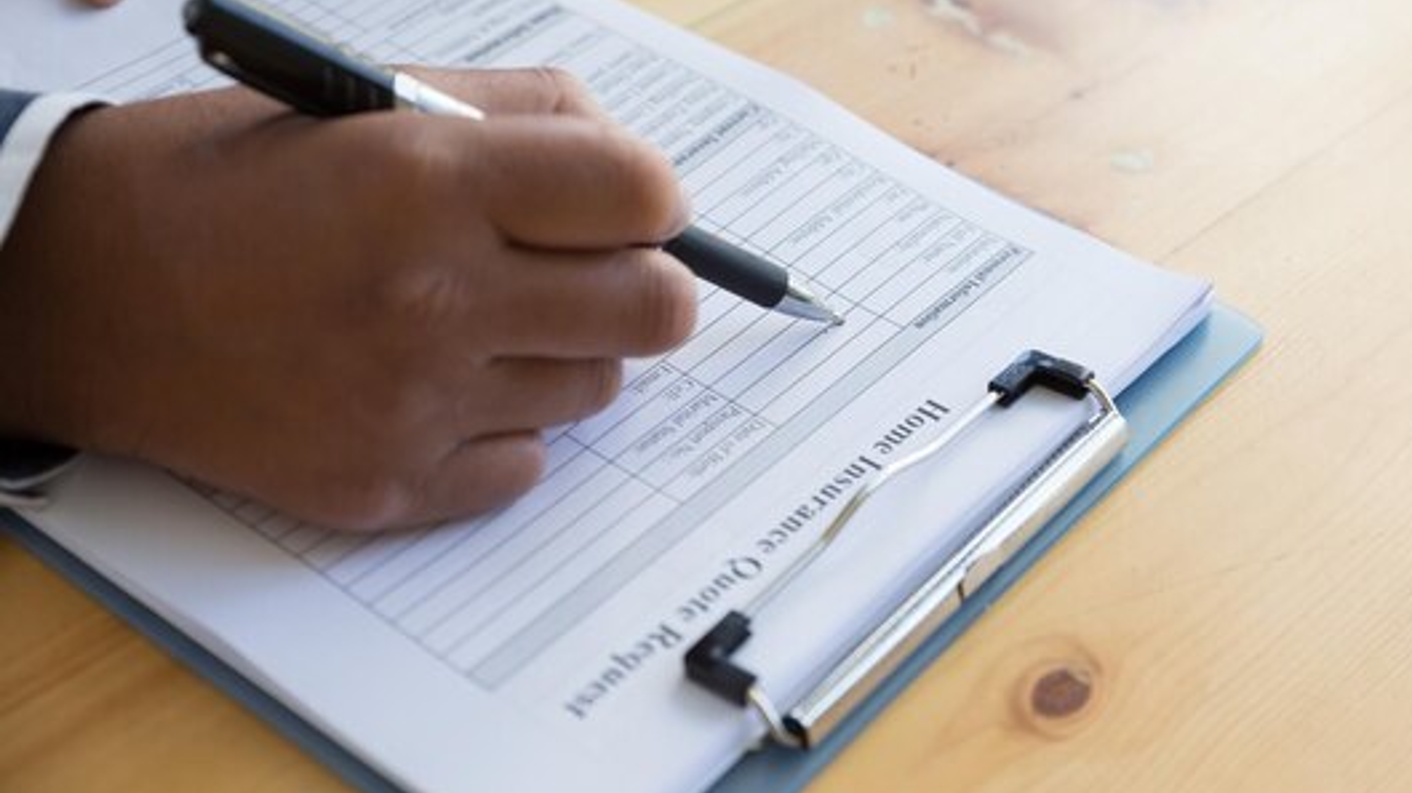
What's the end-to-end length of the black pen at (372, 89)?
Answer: approximately 0.140 meters
